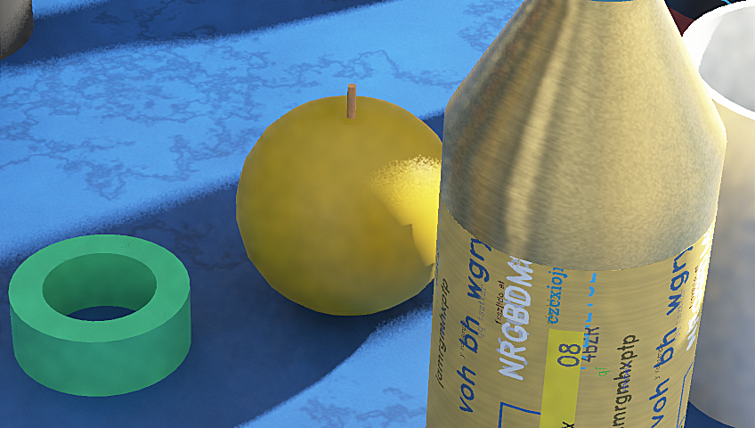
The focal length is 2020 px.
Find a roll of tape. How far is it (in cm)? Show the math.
Position in the image: (107, 344)
Opposite edges: (11, 320), (189, 309)
Size in pixels = √((189 - 11)² + (320 - 309)²) = 178 px
Actual size ≈ 4.9 cm
Distance = focal length × actual size / size in pixels = 2020 × 4.9 / 178 = 55.6 cm
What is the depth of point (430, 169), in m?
0.57
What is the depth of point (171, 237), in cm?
62.2
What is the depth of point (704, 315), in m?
0.54
